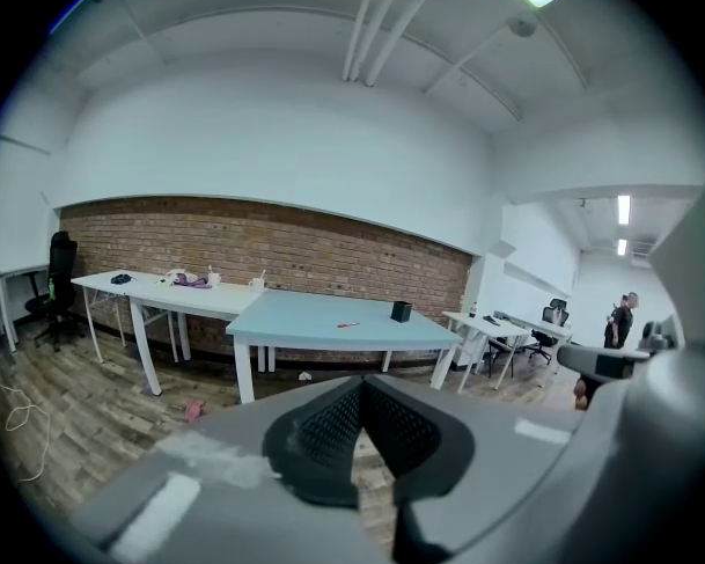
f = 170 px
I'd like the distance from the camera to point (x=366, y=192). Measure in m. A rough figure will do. 1.26 meters
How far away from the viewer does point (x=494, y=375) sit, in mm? 1678 millimeters
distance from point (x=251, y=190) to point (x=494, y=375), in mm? 3173 millimeters
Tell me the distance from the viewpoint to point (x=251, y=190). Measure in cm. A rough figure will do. 106 centimeters
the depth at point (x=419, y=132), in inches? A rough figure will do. 50 inches
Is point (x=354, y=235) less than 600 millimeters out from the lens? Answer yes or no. No
